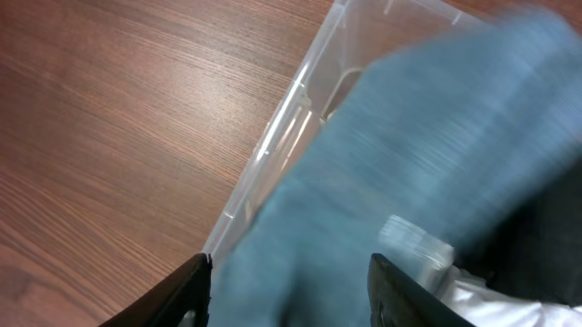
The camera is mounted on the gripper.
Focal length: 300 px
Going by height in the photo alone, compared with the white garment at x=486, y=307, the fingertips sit higher.
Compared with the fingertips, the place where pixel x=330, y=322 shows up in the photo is lower.
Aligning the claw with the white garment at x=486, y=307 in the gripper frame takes 14.7 cm right and 12.2 cm down.
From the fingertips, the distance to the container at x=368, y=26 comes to 30.0 cm.
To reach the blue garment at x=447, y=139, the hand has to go right.
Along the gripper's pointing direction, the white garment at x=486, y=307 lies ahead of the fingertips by 8.0 cm.
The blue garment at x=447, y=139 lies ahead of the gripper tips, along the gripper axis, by 11.8 cm.
